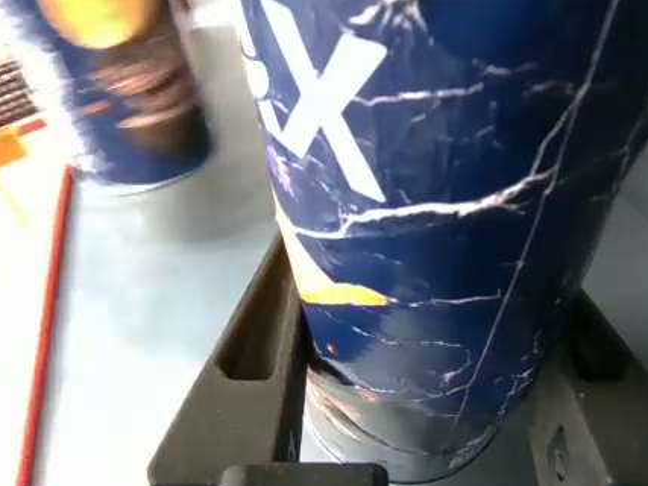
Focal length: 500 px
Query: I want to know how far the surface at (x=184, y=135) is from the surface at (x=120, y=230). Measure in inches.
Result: 3.4
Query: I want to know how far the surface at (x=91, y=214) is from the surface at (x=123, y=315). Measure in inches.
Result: 3.0
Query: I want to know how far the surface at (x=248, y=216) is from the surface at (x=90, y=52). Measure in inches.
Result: 4.5
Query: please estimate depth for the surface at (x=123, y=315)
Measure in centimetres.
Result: 24.6
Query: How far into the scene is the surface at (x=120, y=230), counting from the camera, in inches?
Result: 11.2
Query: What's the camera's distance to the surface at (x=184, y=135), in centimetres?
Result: 22.4
